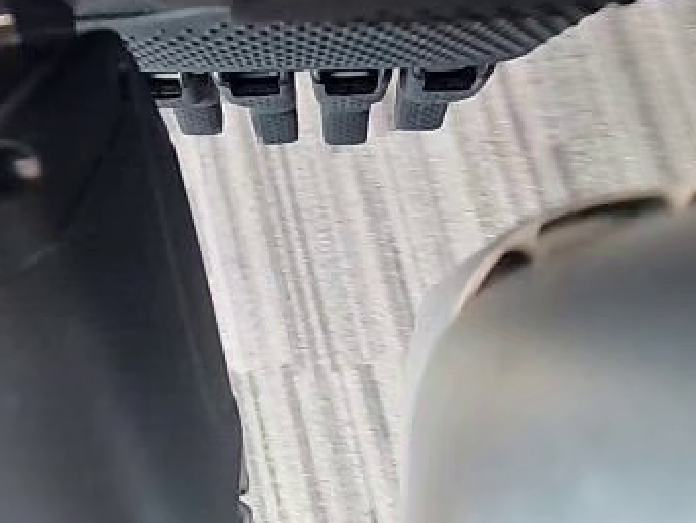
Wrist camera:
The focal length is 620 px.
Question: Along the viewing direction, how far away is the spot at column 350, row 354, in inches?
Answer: 24.9 inches

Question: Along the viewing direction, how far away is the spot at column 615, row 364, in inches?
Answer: 2.8 inches

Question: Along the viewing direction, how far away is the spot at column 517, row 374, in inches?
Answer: 3.2 inches

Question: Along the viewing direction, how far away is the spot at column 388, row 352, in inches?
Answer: 24.3 inches

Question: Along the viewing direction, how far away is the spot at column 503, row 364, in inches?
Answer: 3.3 inches

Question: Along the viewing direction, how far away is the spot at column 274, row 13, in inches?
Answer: 2.3 inches

